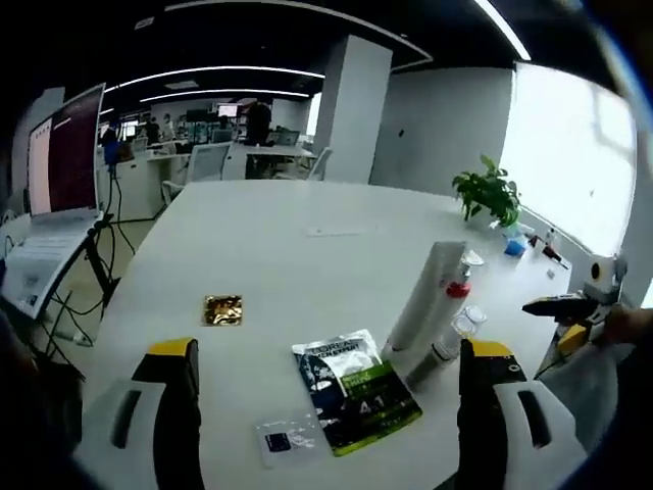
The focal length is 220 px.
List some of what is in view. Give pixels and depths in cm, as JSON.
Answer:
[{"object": "tall white tube", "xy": [427, 296], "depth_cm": 20.0}]

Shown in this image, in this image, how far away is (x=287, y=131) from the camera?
3.428 metres

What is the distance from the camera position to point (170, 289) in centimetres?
30.1

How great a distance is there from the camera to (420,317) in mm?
216

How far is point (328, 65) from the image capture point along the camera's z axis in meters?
2.579

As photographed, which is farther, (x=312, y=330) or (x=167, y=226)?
(x=167, y=226)

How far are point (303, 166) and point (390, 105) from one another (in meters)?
2.097

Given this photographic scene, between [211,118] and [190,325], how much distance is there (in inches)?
209.39

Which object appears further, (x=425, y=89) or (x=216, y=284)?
(x=425, y=89)

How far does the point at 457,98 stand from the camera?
2.071m

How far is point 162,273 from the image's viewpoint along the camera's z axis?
1.078ft

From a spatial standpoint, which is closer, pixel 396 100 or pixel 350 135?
pixel 350 135

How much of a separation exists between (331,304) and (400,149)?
3.588m

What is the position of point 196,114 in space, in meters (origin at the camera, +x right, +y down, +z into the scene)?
(-3.104, -3.003, 3.595)

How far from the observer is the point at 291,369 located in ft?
0.769

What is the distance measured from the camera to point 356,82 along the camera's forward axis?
7.833 ft

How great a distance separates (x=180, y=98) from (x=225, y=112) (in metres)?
1.801

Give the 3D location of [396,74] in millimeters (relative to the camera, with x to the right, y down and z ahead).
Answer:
(1236, -3211, 2976)
